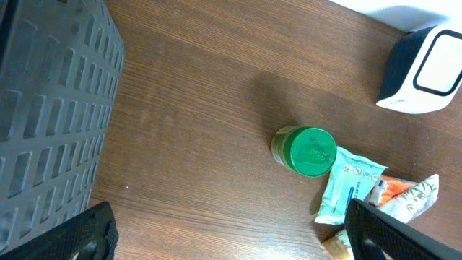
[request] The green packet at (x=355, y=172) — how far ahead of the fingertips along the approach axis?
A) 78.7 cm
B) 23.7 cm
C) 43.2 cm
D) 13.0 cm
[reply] B
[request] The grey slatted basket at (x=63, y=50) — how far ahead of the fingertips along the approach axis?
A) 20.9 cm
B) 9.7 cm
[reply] B
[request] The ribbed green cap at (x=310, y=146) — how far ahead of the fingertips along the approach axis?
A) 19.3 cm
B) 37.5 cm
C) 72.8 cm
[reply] A
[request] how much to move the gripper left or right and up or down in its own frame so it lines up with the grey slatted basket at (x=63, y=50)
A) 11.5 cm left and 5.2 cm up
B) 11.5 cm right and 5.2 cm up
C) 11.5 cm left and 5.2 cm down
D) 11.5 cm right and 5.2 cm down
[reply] A
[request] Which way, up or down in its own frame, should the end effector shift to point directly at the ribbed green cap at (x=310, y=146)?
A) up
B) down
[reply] B
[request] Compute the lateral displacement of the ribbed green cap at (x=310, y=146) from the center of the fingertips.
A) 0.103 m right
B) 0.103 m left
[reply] A
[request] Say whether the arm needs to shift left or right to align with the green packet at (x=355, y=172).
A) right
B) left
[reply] A
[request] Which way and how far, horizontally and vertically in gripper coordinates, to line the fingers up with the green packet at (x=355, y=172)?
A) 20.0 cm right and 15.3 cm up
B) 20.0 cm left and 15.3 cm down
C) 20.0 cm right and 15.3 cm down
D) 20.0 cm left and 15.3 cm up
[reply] C
